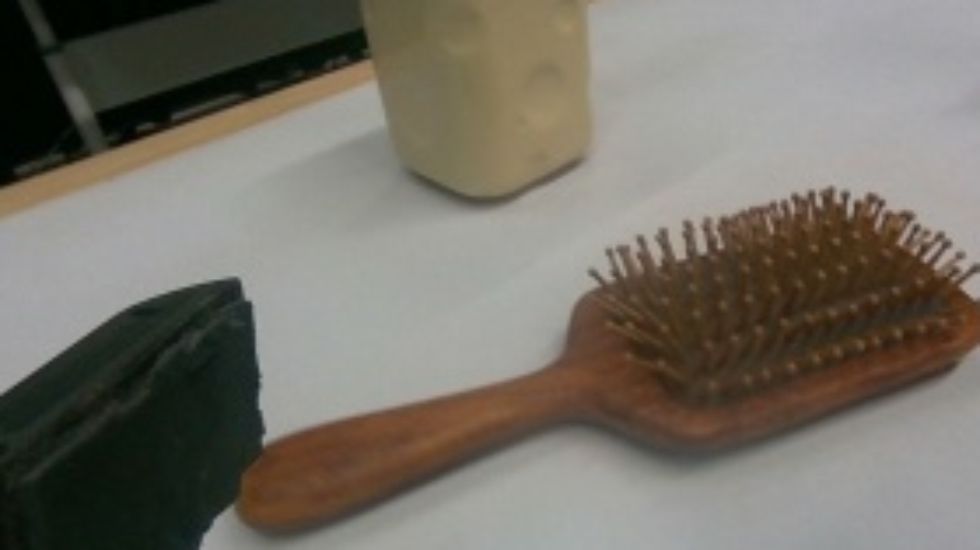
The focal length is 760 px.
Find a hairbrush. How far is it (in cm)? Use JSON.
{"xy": [761, 317], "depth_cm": 23.9}
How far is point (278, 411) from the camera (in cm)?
26.3
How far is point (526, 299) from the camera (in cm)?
30.2
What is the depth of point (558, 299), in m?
0.300
